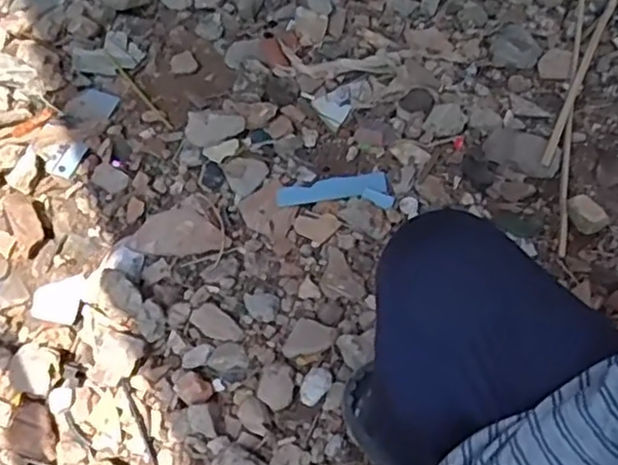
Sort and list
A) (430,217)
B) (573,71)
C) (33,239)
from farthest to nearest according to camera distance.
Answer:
1. (573,71)
2. (33,239)
3. (430,217)

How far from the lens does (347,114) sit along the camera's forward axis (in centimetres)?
128.4

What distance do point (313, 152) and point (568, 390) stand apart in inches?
33.10

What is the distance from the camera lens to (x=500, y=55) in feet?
4.314

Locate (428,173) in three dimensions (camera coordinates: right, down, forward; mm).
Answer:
(224, -109, 1189)

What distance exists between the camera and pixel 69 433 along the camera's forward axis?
3.300 ft

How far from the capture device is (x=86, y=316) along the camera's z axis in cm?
109.3

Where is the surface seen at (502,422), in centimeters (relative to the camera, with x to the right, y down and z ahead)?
(15.7, 15.3, 51.7)

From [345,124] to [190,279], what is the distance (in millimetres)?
426

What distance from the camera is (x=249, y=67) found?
1.328 metres

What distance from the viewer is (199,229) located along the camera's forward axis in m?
1.167

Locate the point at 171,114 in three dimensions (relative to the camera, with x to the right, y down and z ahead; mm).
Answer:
(-271, -237, 1329)

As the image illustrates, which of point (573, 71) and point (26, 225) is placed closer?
point (26, 225)

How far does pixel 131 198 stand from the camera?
1211 millimetres

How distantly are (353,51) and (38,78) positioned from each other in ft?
2.114

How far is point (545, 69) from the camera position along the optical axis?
130.7cm

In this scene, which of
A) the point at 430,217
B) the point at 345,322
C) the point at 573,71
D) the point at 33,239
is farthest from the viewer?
the point at 573,71

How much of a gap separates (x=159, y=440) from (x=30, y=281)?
1.207 feet

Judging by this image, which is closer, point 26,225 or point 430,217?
point 430,217

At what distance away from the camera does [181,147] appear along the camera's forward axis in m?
1.271

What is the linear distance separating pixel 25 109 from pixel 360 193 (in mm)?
686

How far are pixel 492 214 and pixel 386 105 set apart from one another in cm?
31.2
